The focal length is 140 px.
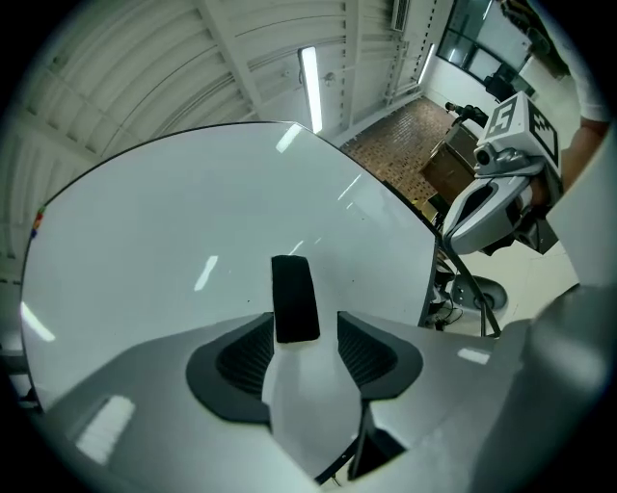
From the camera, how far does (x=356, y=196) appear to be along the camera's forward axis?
0.411 m

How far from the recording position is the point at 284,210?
0.944 feet

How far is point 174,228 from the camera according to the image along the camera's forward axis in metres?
0.190

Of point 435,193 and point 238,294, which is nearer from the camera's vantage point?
point 238,294

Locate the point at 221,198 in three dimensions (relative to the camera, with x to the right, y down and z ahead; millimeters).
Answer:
(-172, -89, 252)

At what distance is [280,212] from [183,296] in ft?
0.703

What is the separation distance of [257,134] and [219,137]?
14.4 centimetres

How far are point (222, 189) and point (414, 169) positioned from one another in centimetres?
355.1

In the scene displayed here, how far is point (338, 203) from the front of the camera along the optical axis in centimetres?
36.1

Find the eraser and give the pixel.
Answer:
(295,299)

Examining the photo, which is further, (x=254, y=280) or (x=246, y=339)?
(x=254, y=280)

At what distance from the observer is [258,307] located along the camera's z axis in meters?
0.180

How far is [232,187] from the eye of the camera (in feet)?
0.907

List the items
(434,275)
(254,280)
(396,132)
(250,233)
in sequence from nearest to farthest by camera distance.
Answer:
(254,280) → (250,233) → (434,275) → (396,132)

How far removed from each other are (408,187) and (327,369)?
3183 mm

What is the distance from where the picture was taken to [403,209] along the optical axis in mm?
489

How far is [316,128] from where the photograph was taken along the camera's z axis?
6.164 ft

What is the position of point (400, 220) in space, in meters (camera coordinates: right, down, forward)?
(0.303, -0.081, 0.436)
